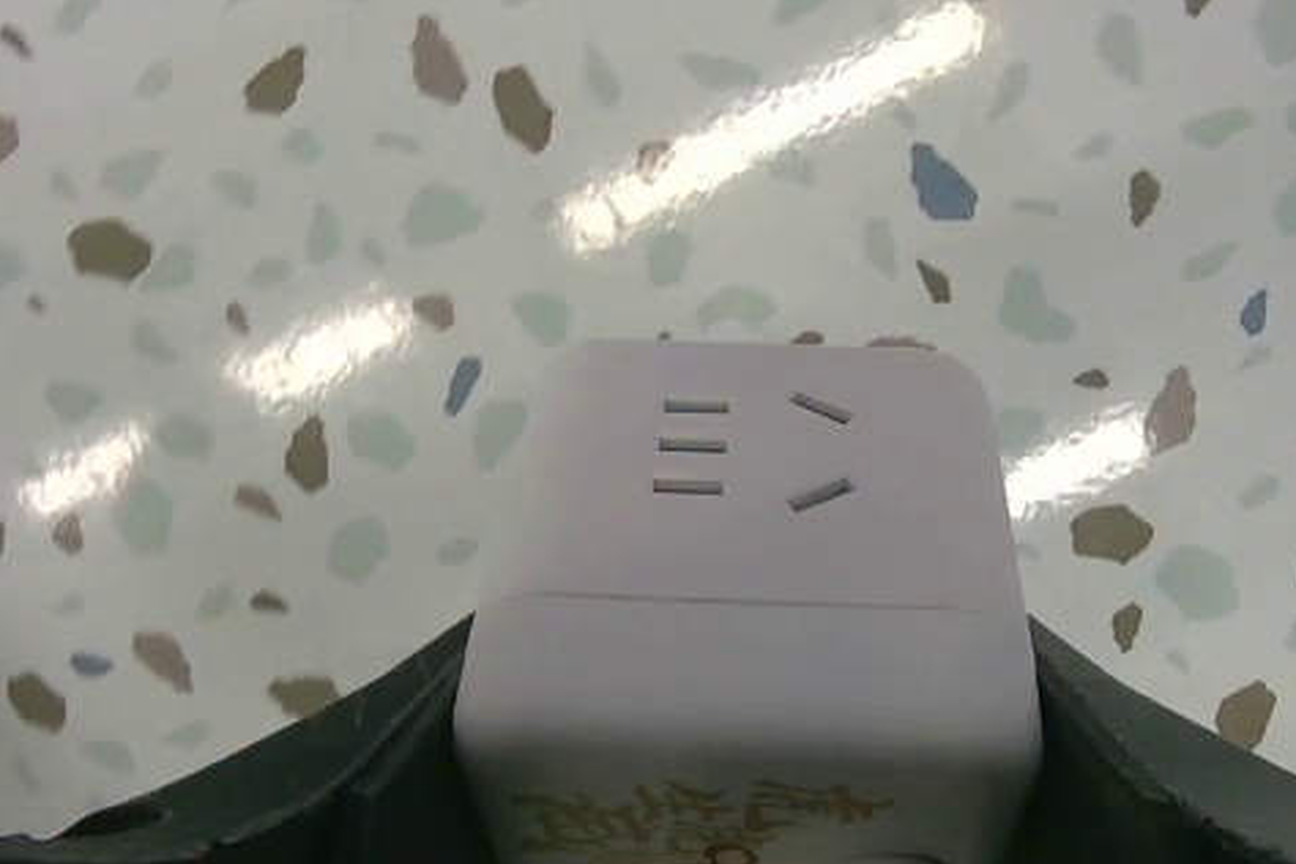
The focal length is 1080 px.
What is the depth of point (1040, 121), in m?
0.258
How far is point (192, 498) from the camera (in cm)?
28.5
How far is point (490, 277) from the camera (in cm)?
27.0
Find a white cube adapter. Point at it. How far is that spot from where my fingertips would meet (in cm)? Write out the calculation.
Where the fingertips would meet: pixel (752, 625), depth ≈ 14.9 cm
White cube adapter: pixel (750, 698), depth ≈ 9.7 cm
Ahead = object depth - fingertip depth = 9.7 - 14.9 = -5.2 cm
Right of the fingertips ≈ 0.0 cm
Down from the fingertips ≈ 0.0 cm
Straight-line distance = sqrt(ahead^2 + right^2 + down^2) = sqrt((-5.2)^2 + 0.0^2 + 0.0^2) = 5.2 cm
